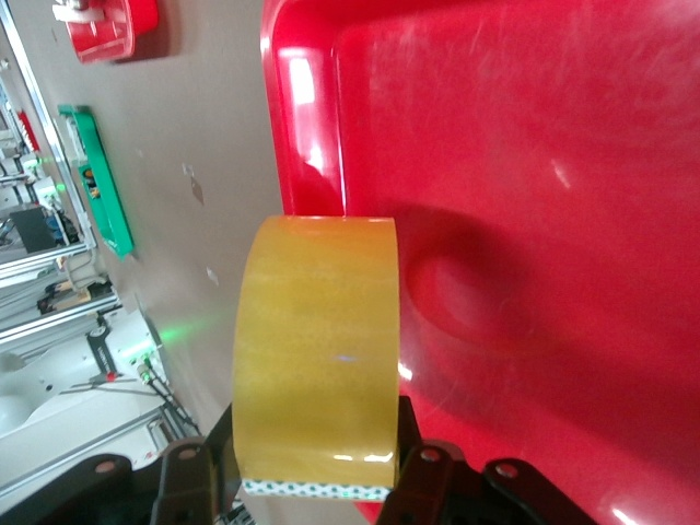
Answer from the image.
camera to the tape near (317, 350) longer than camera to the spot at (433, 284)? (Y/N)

N

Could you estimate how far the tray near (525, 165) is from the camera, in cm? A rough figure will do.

15 cm

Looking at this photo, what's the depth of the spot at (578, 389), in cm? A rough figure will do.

16 cm

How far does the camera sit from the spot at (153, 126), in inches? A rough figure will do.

20 in

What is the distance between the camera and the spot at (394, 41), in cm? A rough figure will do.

18 cm

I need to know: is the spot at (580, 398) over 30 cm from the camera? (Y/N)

N

